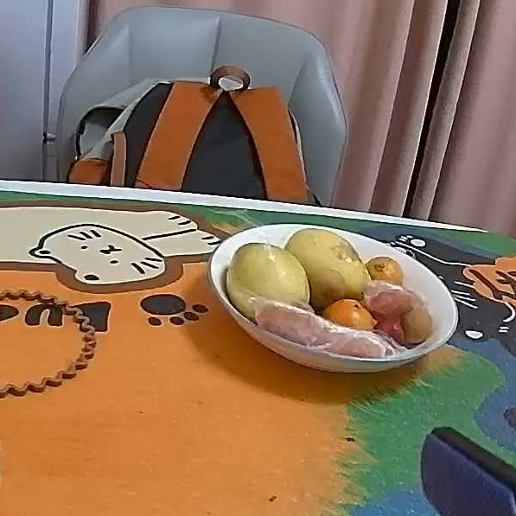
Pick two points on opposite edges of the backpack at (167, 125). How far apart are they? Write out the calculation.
Real size ≈ 34.1 cm
Opposite edges: (82, 118), (298, 137)
Size in pixels = √((298 − 82)² + (137 − 118)²) = 217 px
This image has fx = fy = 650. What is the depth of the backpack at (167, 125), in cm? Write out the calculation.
Distance from the camera = focal length × real size / size in pixels = 650 × 34.1 / 217 = 102.1 cm
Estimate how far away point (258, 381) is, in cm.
45.8
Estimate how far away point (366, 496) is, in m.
0.370
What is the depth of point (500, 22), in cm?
162.2
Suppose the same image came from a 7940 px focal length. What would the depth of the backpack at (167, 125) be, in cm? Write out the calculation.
Distance from the camera = focal length × real size / size in pixels = 7940 × 34.1 / 217 = 1247.7 cm
